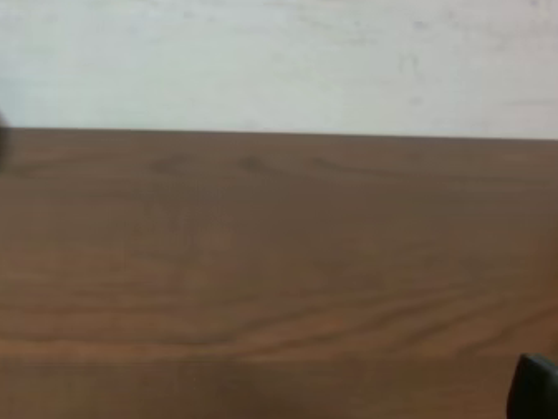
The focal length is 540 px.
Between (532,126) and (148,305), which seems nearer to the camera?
(148,305)

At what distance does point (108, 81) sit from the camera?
563 millimetres

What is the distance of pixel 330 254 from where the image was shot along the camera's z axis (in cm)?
42.6

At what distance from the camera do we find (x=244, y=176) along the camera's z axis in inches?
20.74

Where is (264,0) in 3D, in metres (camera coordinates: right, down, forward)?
(-0.017, -0.214, 0.552)

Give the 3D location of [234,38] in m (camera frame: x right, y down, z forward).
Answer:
(-0.049, -0.180, 0.566)

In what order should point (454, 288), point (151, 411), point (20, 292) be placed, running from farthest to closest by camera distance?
point (454, 288)
point (20, 292)
point (151, 411)

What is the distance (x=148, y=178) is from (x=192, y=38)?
0.533 feet

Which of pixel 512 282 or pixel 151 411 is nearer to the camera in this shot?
pixel 151 411

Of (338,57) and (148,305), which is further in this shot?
(338,57)

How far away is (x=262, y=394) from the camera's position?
298 mm

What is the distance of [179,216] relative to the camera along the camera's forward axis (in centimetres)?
45.0

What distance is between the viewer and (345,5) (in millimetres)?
570

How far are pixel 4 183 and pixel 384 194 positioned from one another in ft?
1.157

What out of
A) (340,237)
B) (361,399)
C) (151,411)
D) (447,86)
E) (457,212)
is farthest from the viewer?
(447,86)

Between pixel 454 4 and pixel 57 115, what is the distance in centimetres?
44.5

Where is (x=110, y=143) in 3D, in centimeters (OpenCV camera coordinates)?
(-18.1, -7.1, 55.9)

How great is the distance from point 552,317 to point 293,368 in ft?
0.641

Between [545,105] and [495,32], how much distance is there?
12.1 centimetres

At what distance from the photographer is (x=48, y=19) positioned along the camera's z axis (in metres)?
0.521

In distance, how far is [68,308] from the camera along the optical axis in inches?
13.31

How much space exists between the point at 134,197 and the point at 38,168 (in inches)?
4.29

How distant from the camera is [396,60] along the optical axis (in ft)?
2.002
